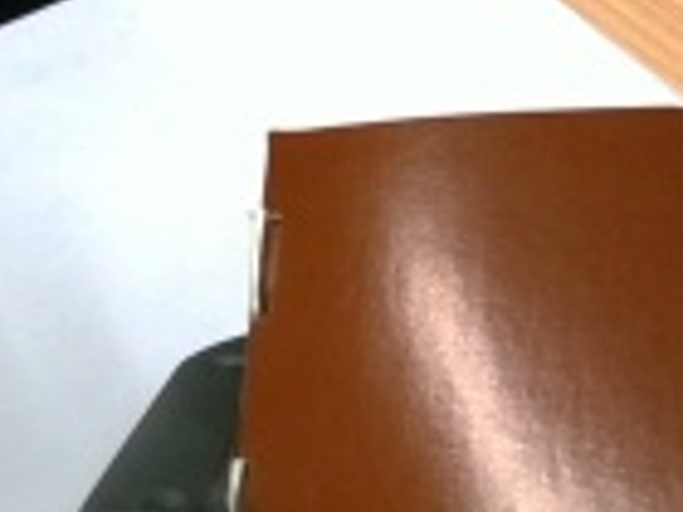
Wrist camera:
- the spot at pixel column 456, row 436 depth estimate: 7.9 cm
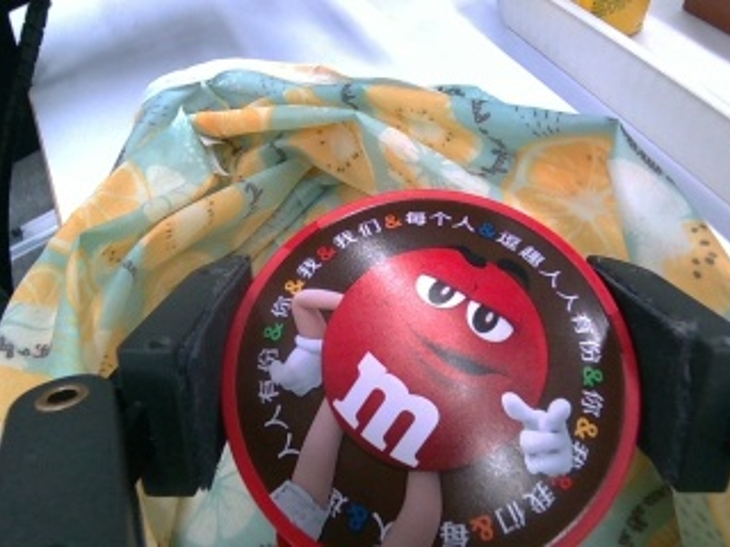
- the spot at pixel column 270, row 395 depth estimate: 7.9 cm
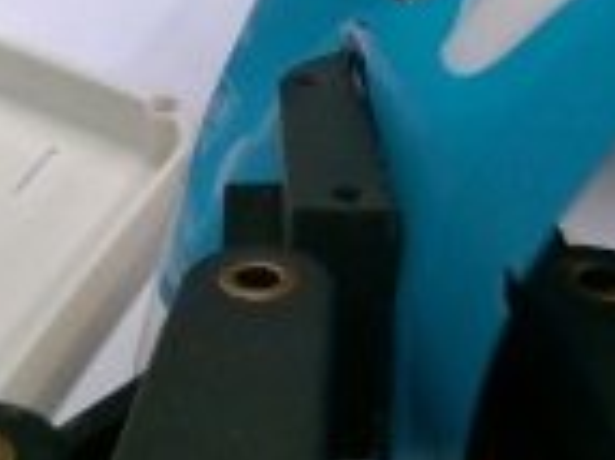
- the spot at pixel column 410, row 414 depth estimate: 8.5 cm
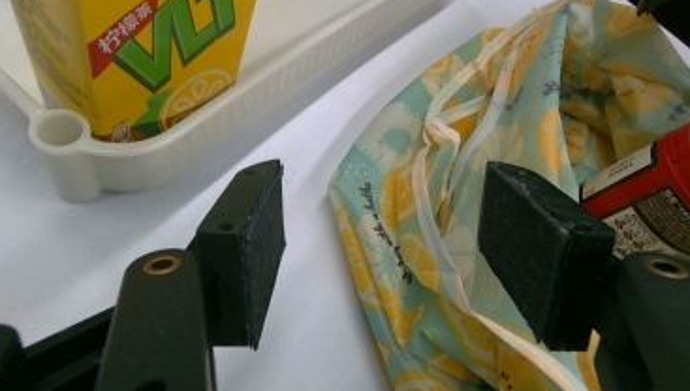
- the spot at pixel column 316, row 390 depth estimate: 15.6 cm
